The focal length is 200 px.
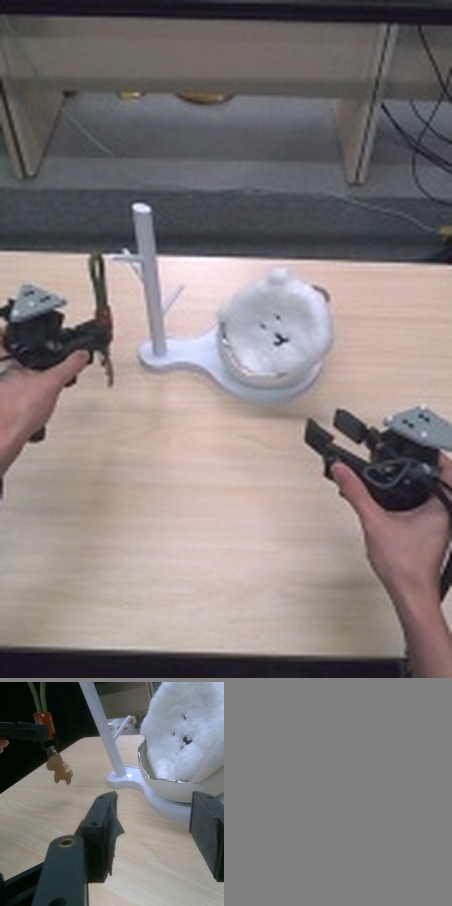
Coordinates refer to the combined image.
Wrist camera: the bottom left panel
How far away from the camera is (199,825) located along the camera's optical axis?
8.9 cm

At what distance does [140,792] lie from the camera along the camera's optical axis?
34.9 cm

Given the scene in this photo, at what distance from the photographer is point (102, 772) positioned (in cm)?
45.8

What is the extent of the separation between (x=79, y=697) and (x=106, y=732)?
3.653ft

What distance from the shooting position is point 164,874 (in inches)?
8.46

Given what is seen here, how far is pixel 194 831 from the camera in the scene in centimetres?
9.9

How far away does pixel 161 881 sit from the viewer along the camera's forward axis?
21.0 centimetres

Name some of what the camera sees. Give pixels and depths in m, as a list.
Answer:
- small tan figure charm (60, 771): 0.344 m

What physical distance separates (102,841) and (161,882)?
166 mm

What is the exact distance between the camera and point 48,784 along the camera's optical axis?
502mm

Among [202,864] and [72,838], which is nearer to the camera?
[72,838]

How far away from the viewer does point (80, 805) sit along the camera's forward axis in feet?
1.250

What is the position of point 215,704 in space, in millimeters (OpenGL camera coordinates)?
(92, 80, -170)

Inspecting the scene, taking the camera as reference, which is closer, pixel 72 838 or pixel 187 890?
pixel 72 838

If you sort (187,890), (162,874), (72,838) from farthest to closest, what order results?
(162,874)
(187,890)
(72,838)

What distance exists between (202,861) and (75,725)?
1.283 metres

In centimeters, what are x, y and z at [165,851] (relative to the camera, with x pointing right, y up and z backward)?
(6.5, -6.9, -23.7)

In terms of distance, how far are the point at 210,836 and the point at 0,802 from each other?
1.712 ft
